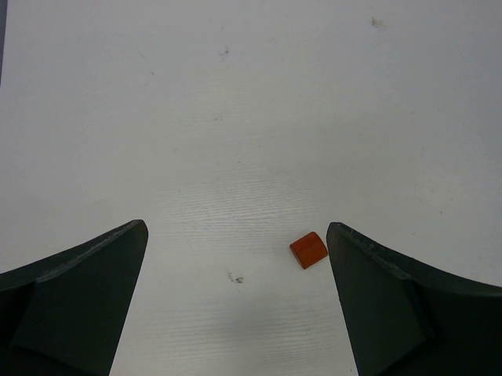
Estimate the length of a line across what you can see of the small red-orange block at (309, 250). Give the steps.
Real span ≈ 2.7 cm
Endpoints: (302, 238), (316, 261)
Span in the image = √((316 − 302)² + (261 − 238)²) = 27 px
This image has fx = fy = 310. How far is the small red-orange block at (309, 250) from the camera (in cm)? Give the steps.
Distance from the camera = focal length × real span ÷ span in the image = 310 × 2.7 ÷ 27 = 31.0 cm
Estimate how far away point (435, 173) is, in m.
0.34
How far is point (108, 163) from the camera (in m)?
0.35
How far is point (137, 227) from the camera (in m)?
0.14
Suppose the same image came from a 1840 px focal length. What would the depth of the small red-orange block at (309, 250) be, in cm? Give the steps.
Distance from the camera = focal length × real span ÷ span in the image = 1840 × 2.7 ÷ 27 = 184.0 cm
